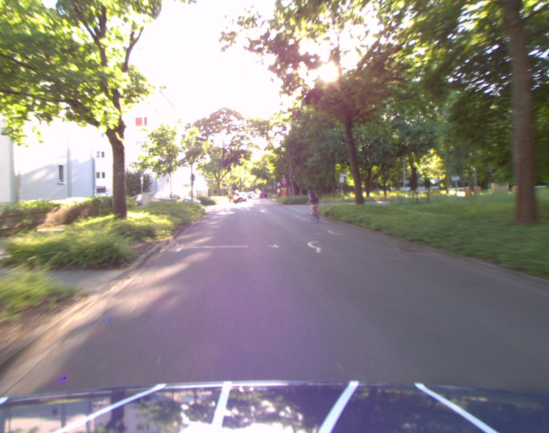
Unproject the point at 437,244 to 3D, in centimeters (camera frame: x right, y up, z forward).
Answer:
(400, -67, 1016)

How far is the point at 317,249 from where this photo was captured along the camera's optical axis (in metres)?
10.9

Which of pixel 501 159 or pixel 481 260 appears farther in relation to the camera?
pixel 501 159

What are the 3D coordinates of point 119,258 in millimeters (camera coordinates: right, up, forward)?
(-3351, -897, 7629)

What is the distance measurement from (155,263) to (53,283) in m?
2.75

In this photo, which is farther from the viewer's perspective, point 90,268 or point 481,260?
point 481,260

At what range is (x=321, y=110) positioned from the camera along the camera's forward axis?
68.7 ft

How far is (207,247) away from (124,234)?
2512 millimetres

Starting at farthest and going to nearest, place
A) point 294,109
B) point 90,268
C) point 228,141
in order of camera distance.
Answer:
point 228,141
point 294,109
point 90,268

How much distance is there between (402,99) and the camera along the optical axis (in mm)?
20268

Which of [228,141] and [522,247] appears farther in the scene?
[228,141]

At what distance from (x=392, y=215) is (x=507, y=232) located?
270 inches

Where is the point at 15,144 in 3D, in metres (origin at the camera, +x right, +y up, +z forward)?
(-11.07, 3.04, 14.42)

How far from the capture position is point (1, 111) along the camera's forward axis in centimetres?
1071

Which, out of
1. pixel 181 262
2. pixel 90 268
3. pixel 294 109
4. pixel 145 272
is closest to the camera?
pixel 90 268

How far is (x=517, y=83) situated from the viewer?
8774 mm

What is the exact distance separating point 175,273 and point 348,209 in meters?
12.7

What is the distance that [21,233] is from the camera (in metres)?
12.2

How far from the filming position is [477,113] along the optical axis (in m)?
16.8

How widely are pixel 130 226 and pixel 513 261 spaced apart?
33.0ft

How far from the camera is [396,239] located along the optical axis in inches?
480

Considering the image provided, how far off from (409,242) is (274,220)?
10.2 m

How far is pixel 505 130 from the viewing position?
1567 centimetres
